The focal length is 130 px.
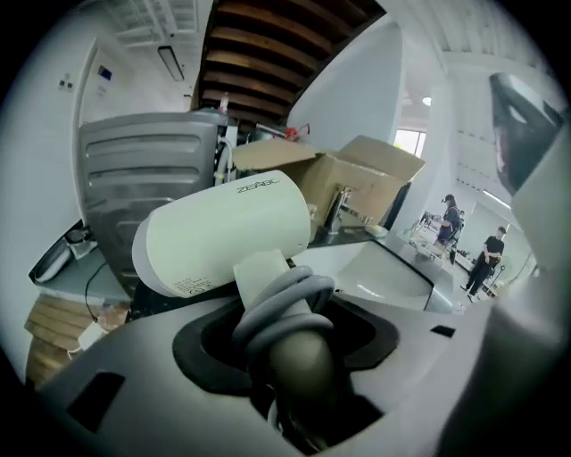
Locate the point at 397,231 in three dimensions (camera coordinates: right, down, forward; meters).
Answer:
(1.314, 0.033, 1.337)

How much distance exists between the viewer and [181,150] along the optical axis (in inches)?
11.53

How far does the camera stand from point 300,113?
4.925 feet

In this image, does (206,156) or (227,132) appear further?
(227,132)

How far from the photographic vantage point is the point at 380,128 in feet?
2.39

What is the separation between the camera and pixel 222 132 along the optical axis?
348mm

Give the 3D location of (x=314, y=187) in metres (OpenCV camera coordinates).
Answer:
(0.095, -0.140, 0.442)

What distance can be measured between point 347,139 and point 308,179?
93.0 centimetres

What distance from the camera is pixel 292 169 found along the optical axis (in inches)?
19.09

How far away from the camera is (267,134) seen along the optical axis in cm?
107.2

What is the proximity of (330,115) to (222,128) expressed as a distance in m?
1.31

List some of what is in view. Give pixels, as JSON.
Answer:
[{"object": "grey cord", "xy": [284, 302]}]

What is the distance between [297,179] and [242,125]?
2.00 m

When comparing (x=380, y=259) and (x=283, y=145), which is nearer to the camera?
(x=380, y=259)

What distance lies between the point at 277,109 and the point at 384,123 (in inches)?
60.51

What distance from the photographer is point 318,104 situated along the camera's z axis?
1.21 m

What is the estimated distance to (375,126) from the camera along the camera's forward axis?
760mm

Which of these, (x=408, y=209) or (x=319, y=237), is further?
(x=408, y=209)
